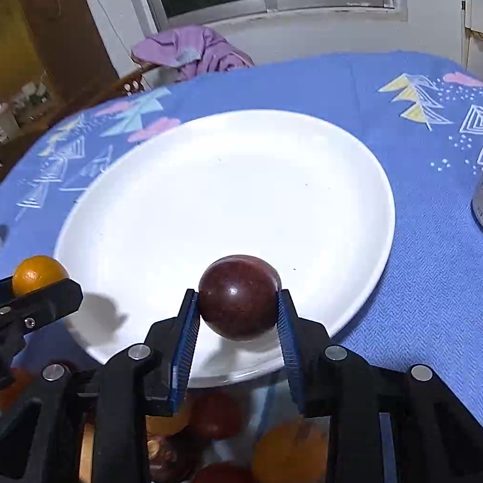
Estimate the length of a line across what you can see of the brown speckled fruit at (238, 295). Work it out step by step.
Real size ≈ 3.6 cm
Edges: (233, 340), (243, 255)
Size in pixels = √((243 - 233)² + (340 - 255)²) = 86 px
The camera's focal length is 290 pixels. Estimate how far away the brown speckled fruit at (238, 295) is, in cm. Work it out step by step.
Distance = focal length · real size / size in pixels = 290 · 3.6 / 86 = 12.1 cm
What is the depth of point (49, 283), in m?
0.131
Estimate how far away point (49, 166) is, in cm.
41.0
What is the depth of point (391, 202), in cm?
16.2
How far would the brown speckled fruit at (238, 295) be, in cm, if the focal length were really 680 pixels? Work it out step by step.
Distance = focal length · real size / size in pixels = 680 · 3.6 / 86 = 28.5 cm
